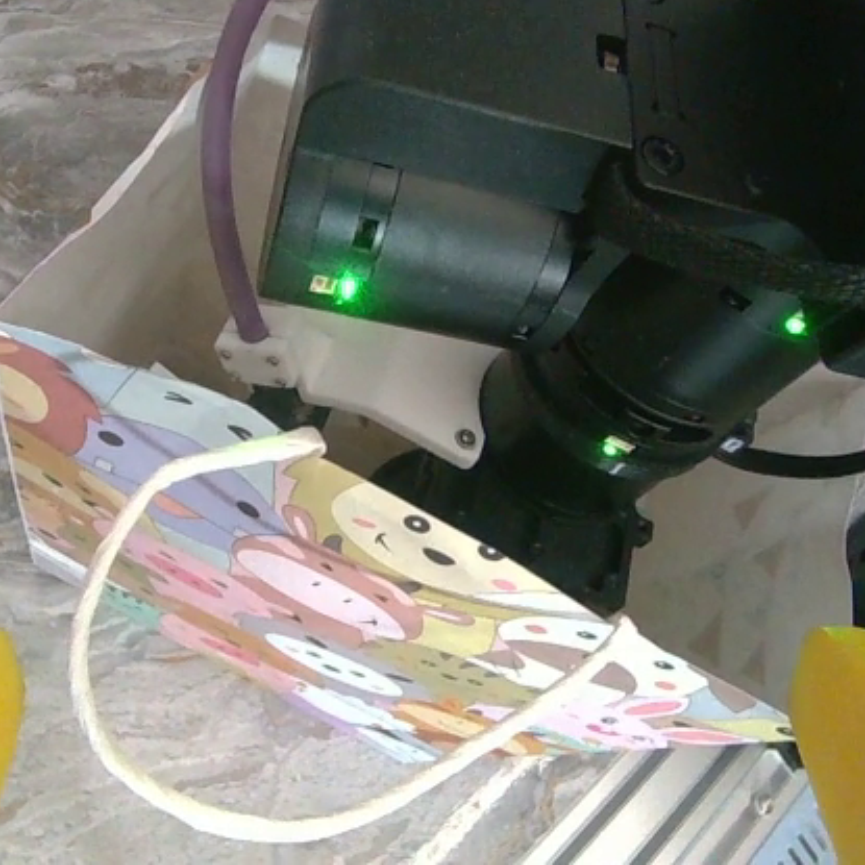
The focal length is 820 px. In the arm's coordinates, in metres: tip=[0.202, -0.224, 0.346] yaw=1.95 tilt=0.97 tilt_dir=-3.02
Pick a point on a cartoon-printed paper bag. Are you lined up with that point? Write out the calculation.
Cartoon-printed paper bag: at (409, 636)
Going straight down, the gripper lands at: (154, 756)
Gap right in the image ≈ 0.051 m
Gap up in the image ≈ 0.027 m
Image right, in the arm's axes = (cos(yaw), sin(yaw)) = (cos(1.95), sin(1.95)) = (-0.370, 0.929)
Image up, in the arm's axes = (-sin(yaw), cos(yaw)) = (-0.929, -0.370)
Move = gap right × image right + gap up × image up = 0.051 × (-0.370, 0.929) + 0.027 × (-0.929, -0.370) = (-0.044, 0.037) m
Goal = tip + move = (0.202, -0.224) + (-0.044, 0.037) = (0.158, -0.187) m
Length of the move = √((-0.044)² + 0.037²) = 0.057 m
Lined up (within 0.02 m)? 0.057 ≥ 0.02, so no
